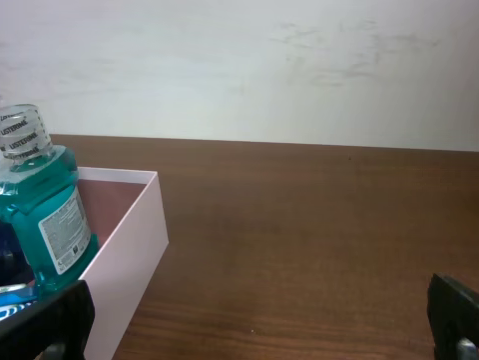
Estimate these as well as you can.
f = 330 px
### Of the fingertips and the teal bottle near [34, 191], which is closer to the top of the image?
The teal bottle near [34, 191] is nearer the top of the image than the fingertips.

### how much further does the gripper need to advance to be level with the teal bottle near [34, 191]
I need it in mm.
The teal bottle near [34, 191]: 141 mm.

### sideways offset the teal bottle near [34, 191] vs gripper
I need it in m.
0.160 m to the left or so.

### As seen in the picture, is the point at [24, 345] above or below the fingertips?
The point at [24, 345] appears below the fingertips in the picture.

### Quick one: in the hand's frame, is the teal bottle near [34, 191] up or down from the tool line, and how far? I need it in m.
It's 0.037 m down.

